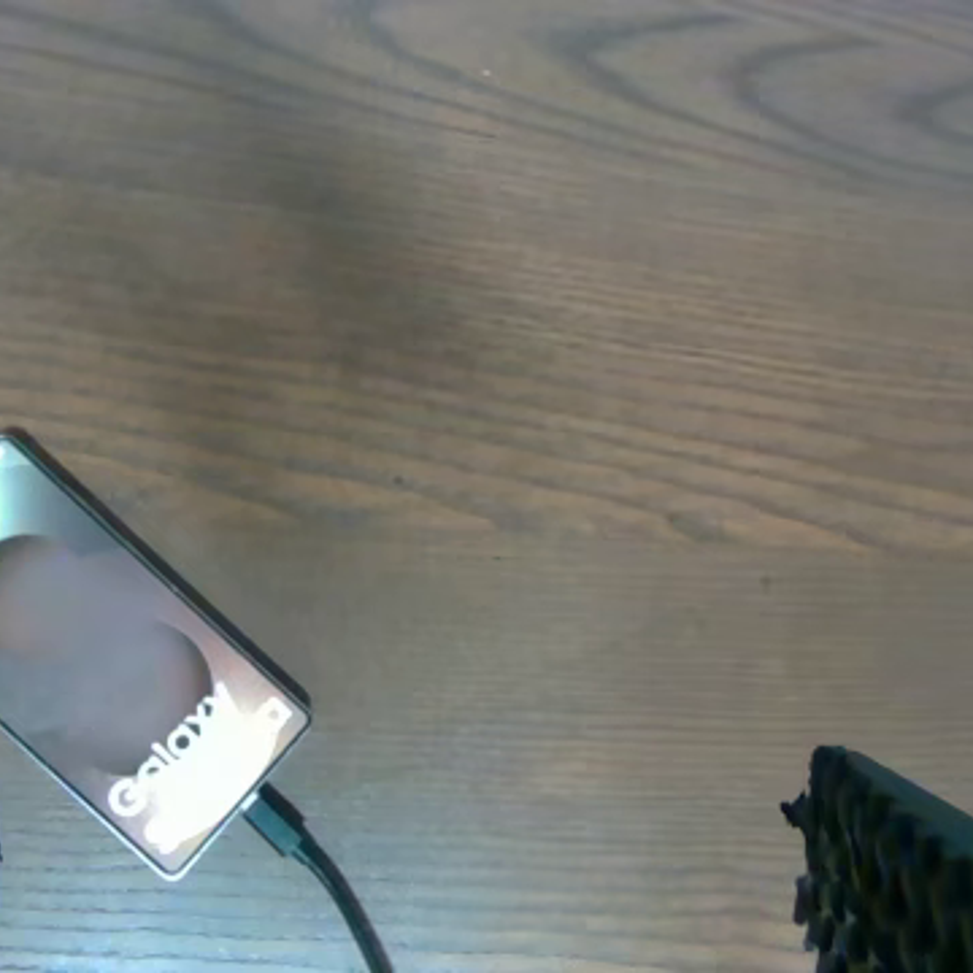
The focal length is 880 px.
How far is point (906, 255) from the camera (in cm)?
46.1
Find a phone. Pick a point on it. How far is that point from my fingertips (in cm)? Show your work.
Where the fingertips would meet: pixel (411, 798), depth: about 9.5 cm
Phone: pixel (20, 585), depth: about 32.9 cm
Ahead = object depth - fingertip depth = 32.9 - 9.5 = 23.4 cm
Right of the fingertips: about -15.0 cm
Down from the fingertips: about 0.3 cm
Distance = sqrt(ahead^2 + right^2 + down^2) = sqrt(23.4^2 + (-15.0)^2 + 0.3^2) = 27.8 cm
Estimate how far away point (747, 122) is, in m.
0.46
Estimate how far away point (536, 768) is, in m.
0.36
